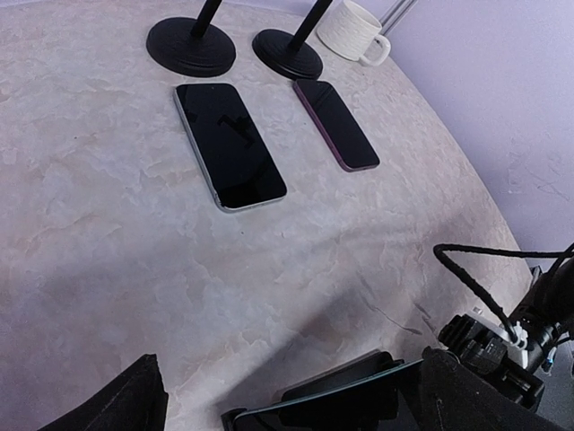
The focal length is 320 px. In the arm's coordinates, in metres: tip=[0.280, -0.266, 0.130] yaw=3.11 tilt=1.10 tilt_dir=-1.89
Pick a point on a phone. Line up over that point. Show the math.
Phone: at (242, 174)
Where the gripper would land: (202, 383)
Gap right in the image ≈ 0.016 m
Gap up in the image ≈ 0.172 m
Image right, in the arm's axes = (cos(yaw), sin(yaw)) = (cos(3.11), sin(3.11)) = (-1.000, 0.032)
Image up, in the arm's axes = (-sin(yaw), cos(yaw)) = (-0.032, -1.000)
Move = gap right × image right + gap up × image up = 0.016 × (-1.000, 0.032) + 0.172 × (-0.032, -1.000) = (-0.022, -0.171) m
Target = tip + move = (0.280, -0.266) + (-0.022, -0.171) = (0.258, -0.437) m
Distance to move = √((-0.022)² + (-0.171)²) = 0.172 m
Lined up before the move (within 0.02 m)? 0.172 ≥ 0.02, so no
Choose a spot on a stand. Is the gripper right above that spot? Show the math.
Stand: at (190, 47)
Where the gripper would land: (202, 383)
Gap right in the image ≈ -0.068 m
Gap up in the image ≈ 0.322 m
Image right, in the arm's axes = (cos(yaw), sin(yaw)) = (cos(3.11), sin(3.11)) = (-1.000, 0.032)
Image up, in the arm's axes = (-sin(yaw), cos(yaw)) = (-0.032, -1.000)
Move = gap right × image right + gap up × image up = -0.068 × (-1.000, 0.032) + 0.322 × (-0.032, -1.000) = (0.058, -0.324) m
Target = tip + move = (0.280, -0.266) + (0.058, -0.324) = (0.338, -0.590) m
Distance to move = √(0.058² + (-0.324)²) = 0.329 m
Lined up (within 0.02 m)? 0.329 ≥ 0.02, so no
